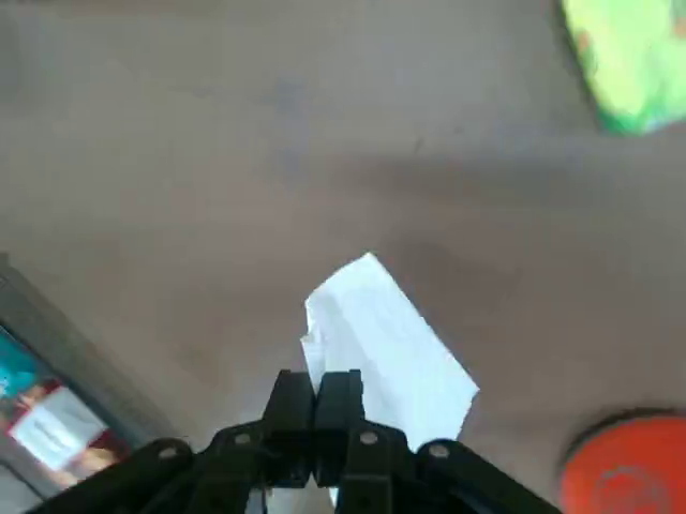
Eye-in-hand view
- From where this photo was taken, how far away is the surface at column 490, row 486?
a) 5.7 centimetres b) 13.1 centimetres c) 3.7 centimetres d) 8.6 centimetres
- d) 8.6 centimetres
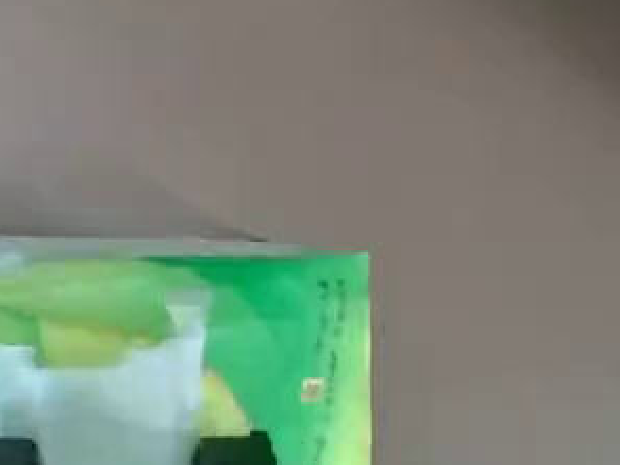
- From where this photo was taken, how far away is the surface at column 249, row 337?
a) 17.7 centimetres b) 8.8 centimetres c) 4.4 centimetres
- a) 17.7 centimetres
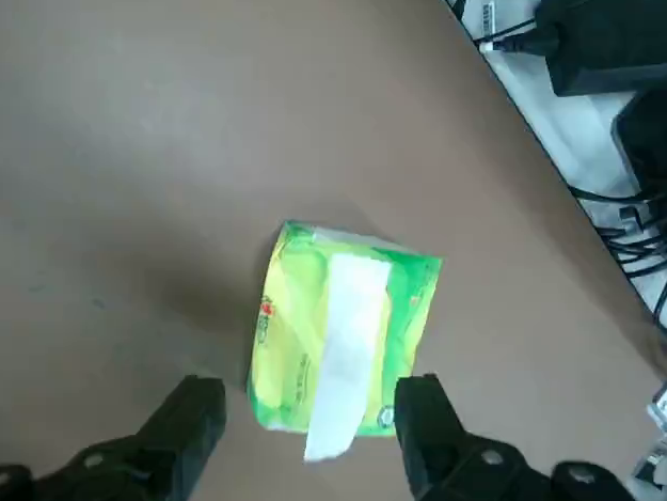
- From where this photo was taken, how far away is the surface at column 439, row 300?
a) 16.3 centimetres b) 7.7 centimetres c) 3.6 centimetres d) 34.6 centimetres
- d) 34.6 centimetres
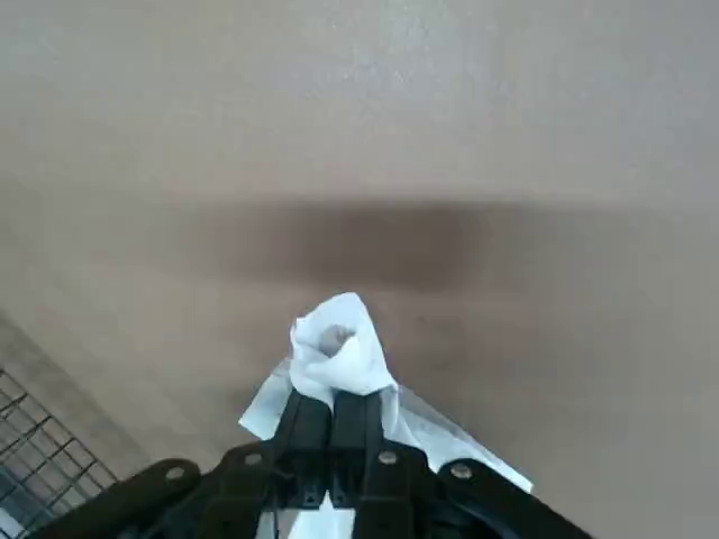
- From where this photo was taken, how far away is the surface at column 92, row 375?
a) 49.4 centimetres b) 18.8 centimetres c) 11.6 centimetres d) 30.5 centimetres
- b) 18.8 centimetres
